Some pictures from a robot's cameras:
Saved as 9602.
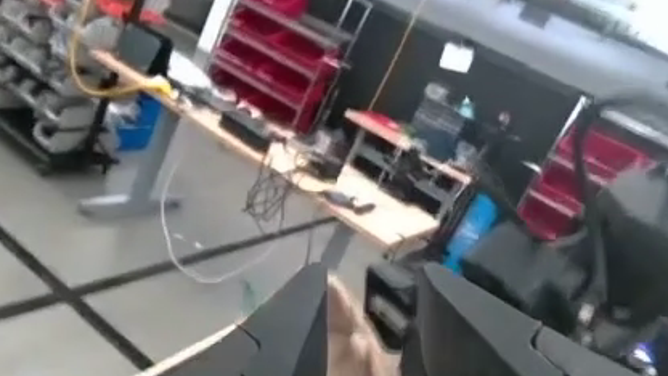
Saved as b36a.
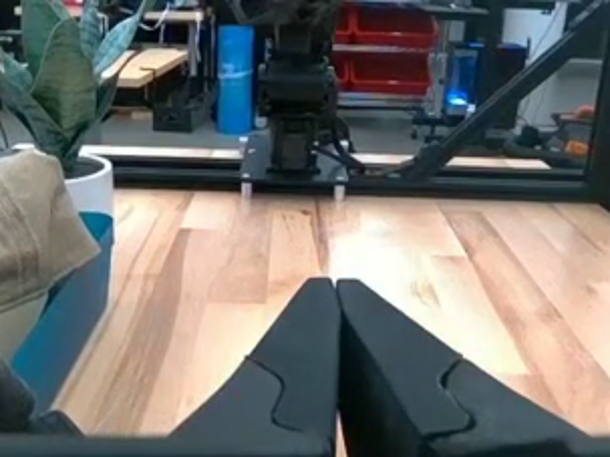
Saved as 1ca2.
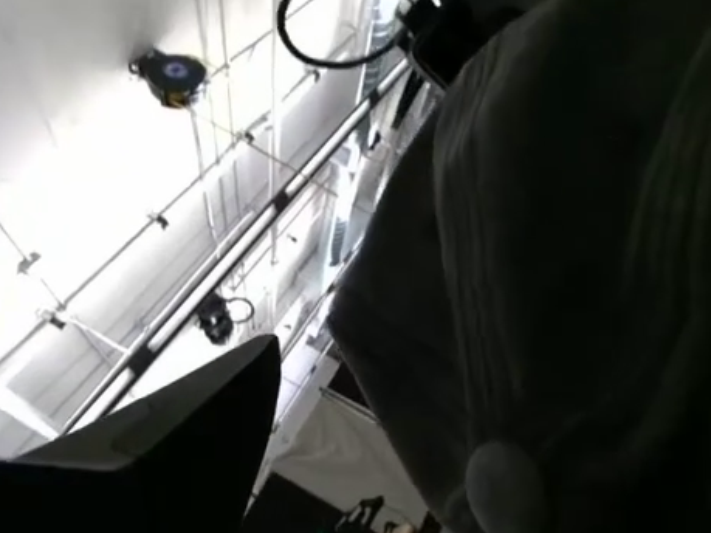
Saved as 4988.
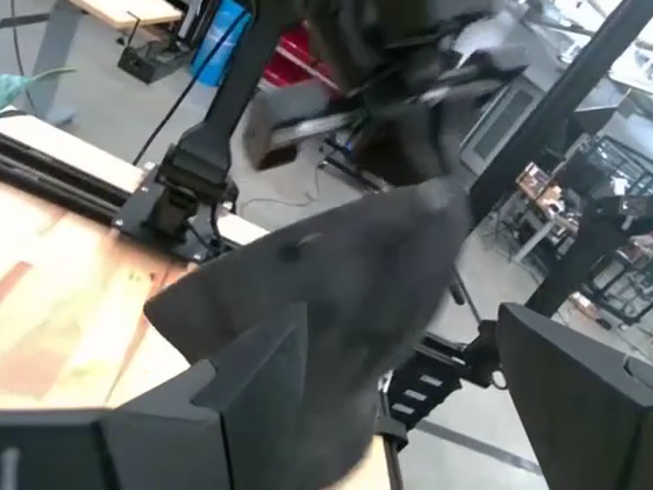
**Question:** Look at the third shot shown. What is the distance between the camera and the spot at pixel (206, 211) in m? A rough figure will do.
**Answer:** 3.9 meters

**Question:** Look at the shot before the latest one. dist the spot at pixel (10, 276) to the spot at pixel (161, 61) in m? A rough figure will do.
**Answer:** 1.4 meters

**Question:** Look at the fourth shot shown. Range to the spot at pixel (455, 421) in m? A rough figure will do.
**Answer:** 2.3 meters

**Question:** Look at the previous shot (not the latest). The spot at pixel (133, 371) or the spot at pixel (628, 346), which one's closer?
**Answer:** the spot at pixel (628, 346)

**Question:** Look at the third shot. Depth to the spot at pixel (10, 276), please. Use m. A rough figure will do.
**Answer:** 2.7 meters

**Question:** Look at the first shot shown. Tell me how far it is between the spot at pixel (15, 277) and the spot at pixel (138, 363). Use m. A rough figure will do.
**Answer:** 0.6 meters

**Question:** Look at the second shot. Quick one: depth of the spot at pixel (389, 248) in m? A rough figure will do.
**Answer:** 0.6 meters

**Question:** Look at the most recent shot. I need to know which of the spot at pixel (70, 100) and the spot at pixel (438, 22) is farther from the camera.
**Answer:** the spot at pixel (70, 100)

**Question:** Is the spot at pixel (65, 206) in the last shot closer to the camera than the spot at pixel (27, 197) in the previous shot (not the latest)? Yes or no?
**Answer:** yes

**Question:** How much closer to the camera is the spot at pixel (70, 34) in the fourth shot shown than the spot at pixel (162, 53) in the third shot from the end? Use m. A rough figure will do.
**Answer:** 0.7 meters

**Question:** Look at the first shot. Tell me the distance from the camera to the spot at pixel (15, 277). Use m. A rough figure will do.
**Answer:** 2.1 meters

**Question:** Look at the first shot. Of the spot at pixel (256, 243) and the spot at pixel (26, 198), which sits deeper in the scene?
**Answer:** the spot at pixel (256, 243)

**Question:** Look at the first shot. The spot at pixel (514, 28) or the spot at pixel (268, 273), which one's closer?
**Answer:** the spot at pixel (268, 273)

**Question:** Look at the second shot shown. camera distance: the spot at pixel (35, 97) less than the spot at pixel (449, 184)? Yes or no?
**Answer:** yes

